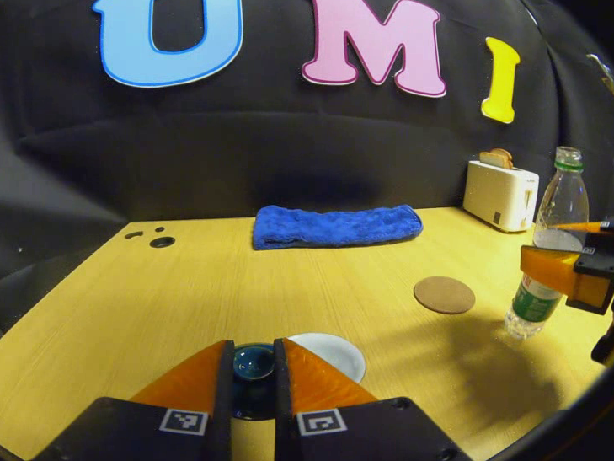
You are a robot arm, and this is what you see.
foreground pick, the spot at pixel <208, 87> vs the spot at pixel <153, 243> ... spot at pixel <208, 87>
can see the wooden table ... True.
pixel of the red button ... Not in this picture.
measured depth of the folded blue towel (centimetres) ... 54.9
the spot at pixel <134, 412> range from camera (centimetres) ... 5.4
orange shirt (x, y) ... No orange shirt in this image.
